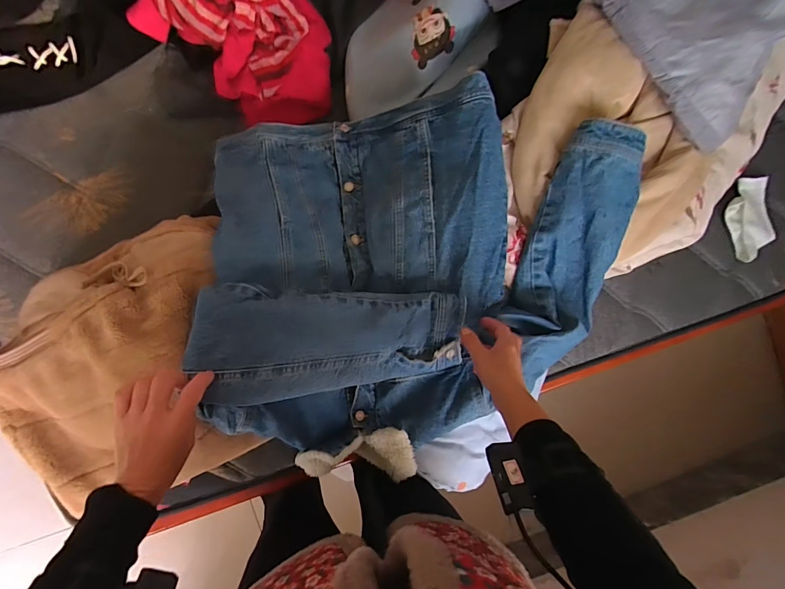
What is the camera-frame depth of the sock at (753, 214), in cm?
84.8
